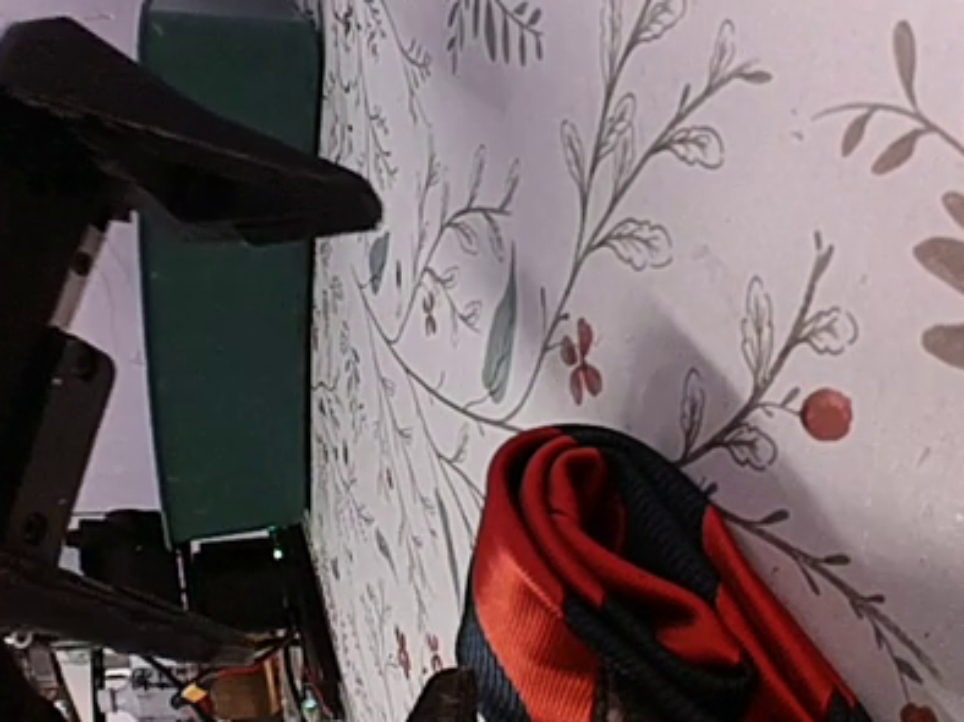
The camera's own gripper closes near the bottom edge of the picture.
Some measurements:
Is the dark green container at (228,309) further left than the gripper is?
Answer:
yes
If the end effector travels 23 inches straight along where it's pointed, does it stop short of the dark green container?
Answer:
no
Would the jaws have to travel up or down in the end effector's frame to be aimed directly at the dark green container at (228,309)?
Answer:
down
